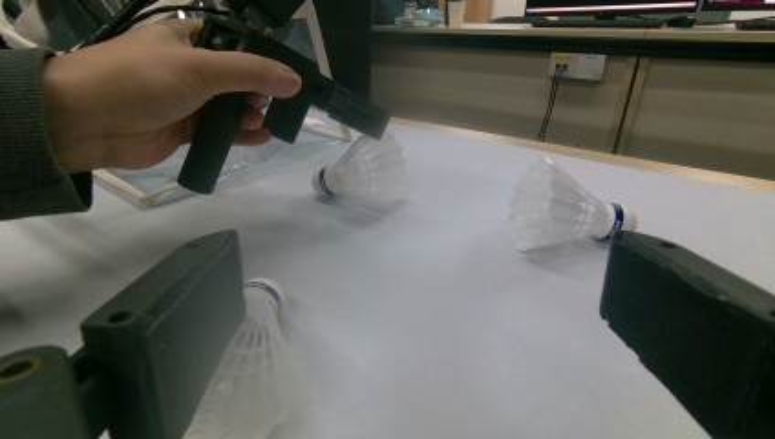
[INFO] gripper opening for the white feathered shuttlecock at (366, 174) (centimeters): 6.0
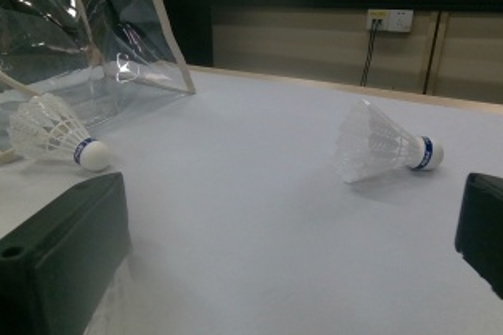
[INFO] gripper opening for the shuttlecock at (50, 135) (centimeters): 4.9
